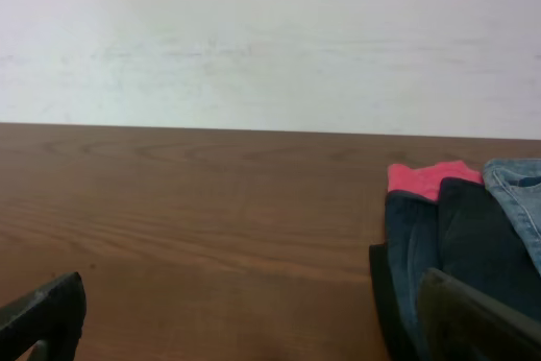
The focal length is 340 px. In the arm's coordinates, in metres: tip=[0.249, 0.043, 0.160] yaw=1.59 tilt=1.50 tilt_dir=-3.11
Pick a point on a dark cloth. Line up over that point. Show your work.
Dark cloth: at (486, 260)
Spot straight below the gripper: below the image
Offset right in the image ≈ 0.181 m
Offset up in the image ≈ 0.141 m
Image right, in the arm's axes = (cos(yaw), sin(yaw)) = (cos(1.59), sin(1.59)) = (-0.019, 1.000)
Image up, in the arm's axes = (-sin(yaw), cos(yaw)) = (-1.000, -0.019)
Move = offset right · image right + offset up · image up = 0.181 · (-0.019, 1.000) + 0.141 · (-1.000, -0.019) = (-0.144, 0.178) m
New position = tip + move = (0.249, 0.043) + (-0.144, 0.178) = (0.105, 0.221) m
Distance to move = √((-0.144)² + 0.178²) = 0.229 m
Lined up before moving (within 0.02 m)? 0.229 ≥ 0.02, so no
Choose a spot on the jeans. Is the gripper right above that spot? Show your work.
Jeans: at (535, 186)
Spot straight below the gripper: below the image
Offset right in the image ≈ 0.296 m
Offset up in the image ≈ 0.246 m
Image right, in the arm's axes = (cos(yaw), sin(yaw)) = (cos(1.59), sin(1.59)) = (-0.019, 1.000)
Image up, in the arm's axes = (-sin(yaw), cos(yaw)) = (-1.000, -0.019)
Move = offset right · image right + offset up · image up = 0.296 · (-0.019, 1.000) + 0.246 · (-1.000, -0.019) = (-0.252, 0.291) m
New position = tip + move = (0.249, 0.043) + (-0.252, 0.291) = (-0.003, 0.334) m
Distance to move = √((-0.252)² + 0.291²) = 0.385 m
Lined up (within 0.02 m)? 0.385 ≥ 0.02, so no
